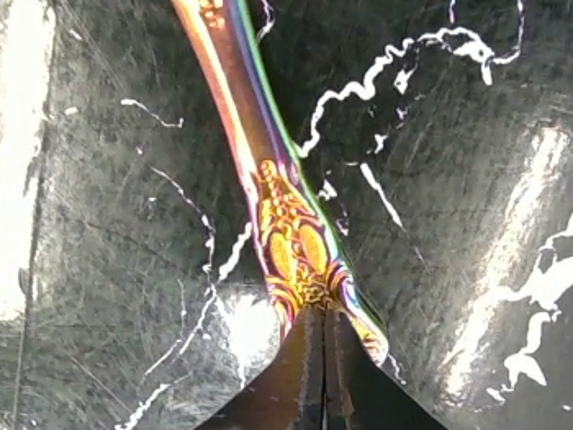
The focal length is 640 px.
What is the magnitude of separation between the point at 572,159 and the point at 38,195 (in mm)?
119

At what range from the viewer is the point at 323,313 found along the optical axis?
142 millimetres

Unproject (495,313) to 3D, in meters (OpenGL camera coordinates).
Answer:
(0.052, -0.024, -0.155)

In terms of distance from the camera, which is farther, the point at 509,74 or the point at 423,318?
the point at 423,318

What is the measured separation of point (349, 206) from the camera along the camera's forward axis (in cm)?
14.5

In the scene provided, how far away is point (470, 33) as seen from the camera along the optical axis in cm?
13.0

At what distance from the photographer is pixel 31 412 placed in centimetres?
16.9

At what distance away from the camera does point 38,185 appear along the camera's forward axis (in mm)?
145

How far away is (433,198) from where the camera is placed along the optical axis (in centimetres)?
14.4

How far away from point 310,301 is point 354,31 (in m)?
0.062

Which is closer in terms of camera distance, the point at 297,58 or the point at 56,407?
the point at 297,58

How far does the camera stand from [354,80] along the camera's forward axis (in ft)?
0.439

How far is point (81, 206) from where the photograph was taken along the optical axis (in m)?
0.146

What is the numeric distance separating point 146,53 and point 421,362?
9.8 cm

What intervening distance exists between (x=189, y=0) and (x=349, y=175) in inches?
1.92

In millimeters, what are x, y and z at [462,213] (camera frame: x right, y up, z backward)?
(40, 0, -145)

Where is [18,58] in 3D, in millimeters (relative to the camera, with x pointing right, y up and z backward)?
(-54, 32, -134)

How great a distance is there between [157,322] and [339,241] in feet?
0.161

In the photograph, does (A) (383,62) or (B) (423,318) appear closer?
(A) (383,62)

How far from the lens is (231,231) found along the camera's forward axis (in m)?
0.148

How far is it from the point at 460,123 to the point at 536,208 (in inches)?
1.10
